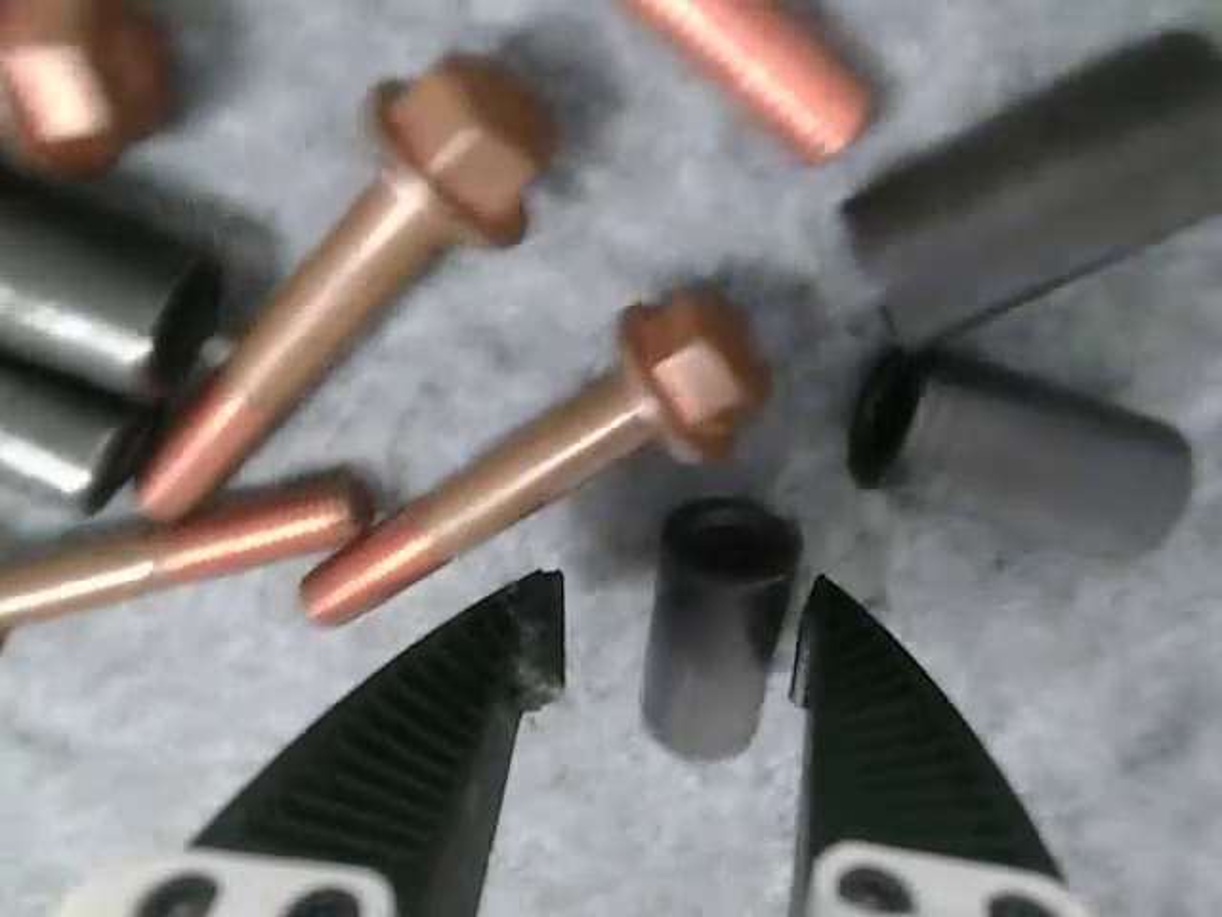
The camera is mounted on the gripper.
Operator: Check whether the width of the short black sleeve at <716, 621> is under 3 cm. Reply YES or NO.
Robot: YES.
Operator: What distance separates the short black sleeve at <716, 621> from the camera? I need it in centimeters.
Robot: Approx. 11.2 cm.
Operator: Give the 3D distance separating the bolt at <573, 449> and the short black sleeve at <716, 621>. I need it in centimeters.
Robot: Approx. 3.0 cm.
